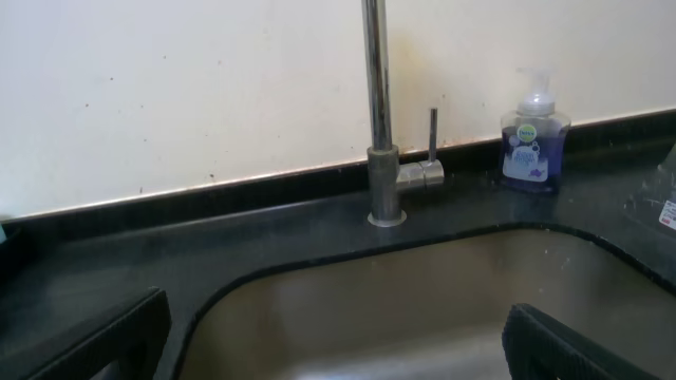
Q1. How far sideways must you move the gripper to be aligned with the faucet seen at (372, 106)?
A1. Right by 3.5 cm.

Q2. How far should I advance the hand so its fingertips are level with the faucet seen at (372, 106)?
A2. Approximately 32.2 cm.

